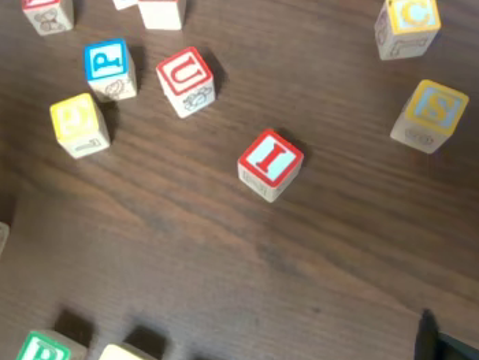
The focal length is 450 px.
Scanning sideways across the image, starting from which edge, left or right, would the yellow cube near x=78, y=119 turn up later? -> right
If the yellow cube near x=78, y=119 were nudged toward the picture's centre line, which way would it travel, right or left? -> right
